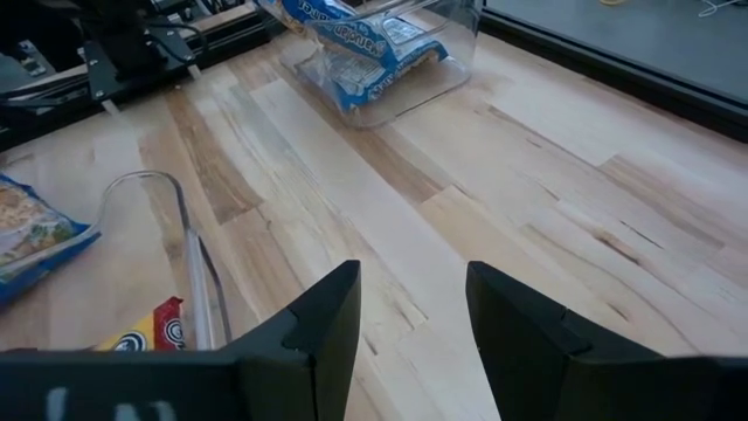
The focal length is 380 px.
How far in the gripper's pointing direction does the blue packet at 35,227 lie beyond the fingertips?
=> Approximately 17.5 cm
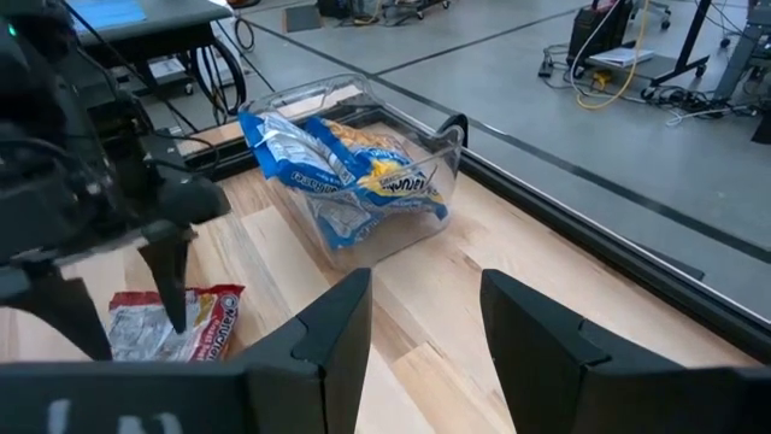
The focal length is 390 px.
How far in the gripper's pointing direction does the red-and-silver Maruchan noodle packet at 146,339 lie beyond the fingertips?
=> Approximately 17.3 cm
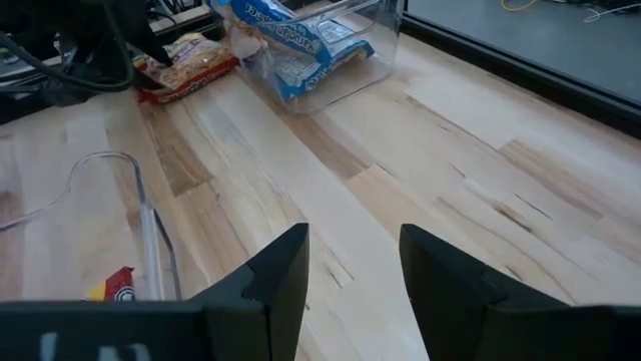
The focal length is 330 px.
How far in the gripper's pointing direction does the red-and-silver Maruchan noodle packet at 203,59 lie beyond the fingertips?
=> Approximately 34.4 cm
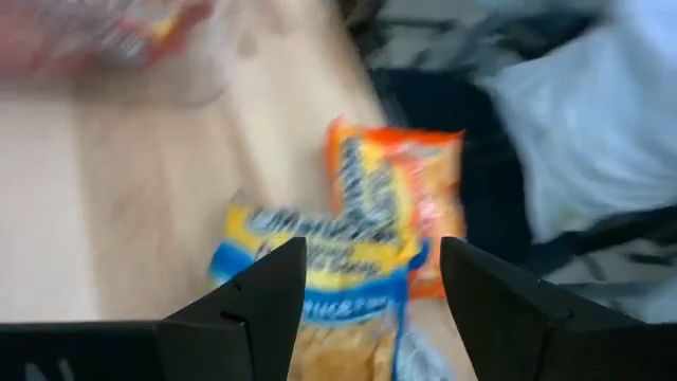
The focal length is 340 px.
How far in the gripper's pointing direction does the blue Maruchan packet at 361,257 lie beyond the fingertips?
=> Approximately 9.0 cm
